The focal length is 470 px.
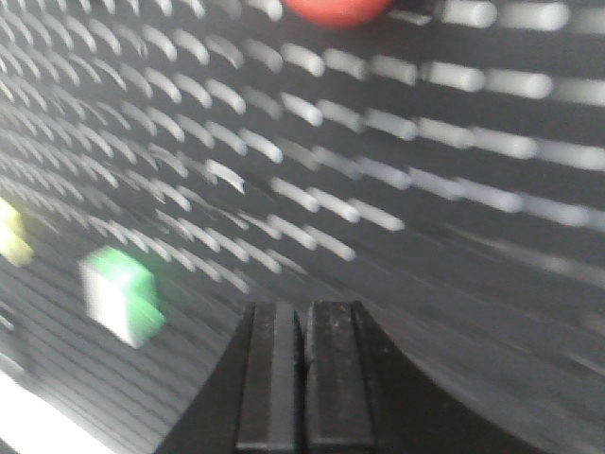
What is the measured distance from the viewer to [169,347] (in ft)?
0.858

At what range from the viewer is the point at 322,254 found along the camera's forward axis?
0.189 meters

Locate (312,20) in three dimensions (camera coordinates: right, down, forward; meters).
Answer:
(0.004, -0.064, 0.157)

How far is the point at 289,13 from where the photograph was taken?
0.163 meters

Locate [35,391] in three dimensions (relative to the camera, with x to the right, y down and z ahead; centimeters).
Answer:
(-21.0, 14.2, 37.0)

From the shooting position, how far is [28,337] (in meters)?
0.342

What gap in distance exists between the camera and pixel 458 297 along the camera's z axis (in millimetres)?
168

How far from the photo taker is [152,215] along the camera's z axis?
0.756 ft

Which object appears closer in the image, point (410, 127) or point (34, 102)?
point (410, 127)

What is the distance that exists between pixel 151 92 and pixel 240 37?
0.052 metres

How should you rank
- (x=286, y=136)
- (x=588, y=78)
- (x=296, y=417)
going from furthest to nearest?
1. (x=286, y=136)
2. (x=588, y=78)
3. (x=296, y=417)

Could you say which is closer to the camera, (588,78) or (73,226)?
(588,78)

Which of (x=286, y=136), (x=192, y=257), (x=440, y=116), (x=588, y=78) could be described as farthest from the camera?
(x=192, y=257)

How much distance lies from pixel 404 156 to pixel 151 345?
7.45 inches

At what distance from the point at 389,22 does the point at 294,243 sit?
92mm

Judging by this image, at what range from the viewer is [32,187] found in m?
0.274

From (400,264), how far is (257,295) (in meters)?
0.072

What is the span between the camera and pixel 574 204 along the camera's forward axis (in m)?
0.140

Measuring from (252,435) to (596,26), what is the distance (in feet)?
0.428

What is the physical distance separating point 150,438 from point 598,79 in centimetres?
31.3

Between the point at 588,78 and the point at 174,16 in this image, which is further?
the point at 174,16

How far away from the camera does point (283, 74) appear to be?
0.564ft

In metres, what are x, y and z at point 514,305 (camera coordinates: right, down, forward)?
(0.072, 0.032, 0.159)
